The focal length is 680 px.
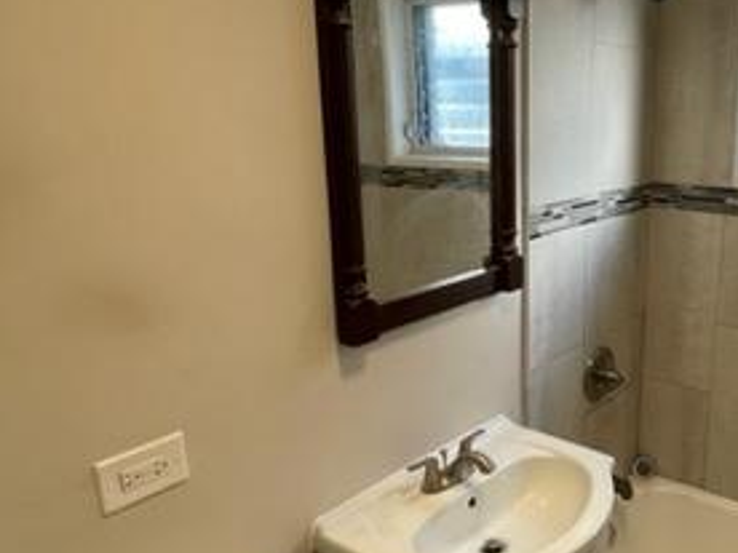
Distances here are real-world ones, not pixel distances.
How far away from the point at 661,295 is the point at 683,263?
14 cm

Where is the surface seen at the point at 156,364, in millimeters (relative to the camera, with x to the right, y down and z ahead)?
(-297, 133, 1139)

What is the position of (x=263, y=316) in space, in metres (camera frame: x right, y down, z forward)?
(-0.16, 0.07, 1.26)

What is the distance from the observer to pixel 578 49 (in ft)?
5.85

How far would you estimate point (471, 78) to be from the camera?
5.02ft

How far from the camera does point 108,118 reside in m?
1.05

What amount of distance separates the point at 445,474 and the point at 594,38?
1244 millimetres

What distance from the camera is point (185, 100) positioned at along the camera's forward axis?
1113 mm

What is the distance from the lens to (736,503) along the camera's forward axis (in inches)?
85.0

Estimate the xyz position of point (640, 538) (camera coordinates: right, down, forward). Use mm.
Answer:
(976, 938, 2277)

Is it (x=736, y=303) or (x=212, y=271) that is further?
(x=736, y=303)

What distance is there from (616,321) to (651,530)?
2.62 feet

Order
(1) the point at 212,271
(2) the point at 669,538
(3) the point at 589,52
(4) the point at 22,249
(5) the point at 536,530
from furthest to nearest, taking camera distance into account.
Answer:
(2) the point at 669,538 > (3) the point at 589,52 > (5) the point at 536,530 > (1) the point at 212,271 > (4) the point at 22,249

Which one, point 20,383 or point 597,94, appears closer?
point 20,383

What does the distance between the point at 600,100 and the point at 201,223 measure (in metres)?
1.26

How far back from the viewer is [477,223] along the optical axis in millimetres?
1595

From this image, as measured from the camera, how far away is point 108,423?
1.10 meters

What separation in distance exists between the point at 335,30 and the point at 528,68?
0.60 m

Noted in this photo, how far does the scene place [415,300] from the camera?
4.81ft

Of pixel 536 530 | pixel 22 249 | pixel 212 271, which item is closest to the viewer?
pixel 22 249

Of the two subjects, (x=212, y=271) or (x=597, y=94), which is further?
(x=597, y=94)

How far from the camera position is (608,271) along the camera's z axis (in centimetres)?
207

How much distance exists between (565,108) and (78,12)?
1.19 meters
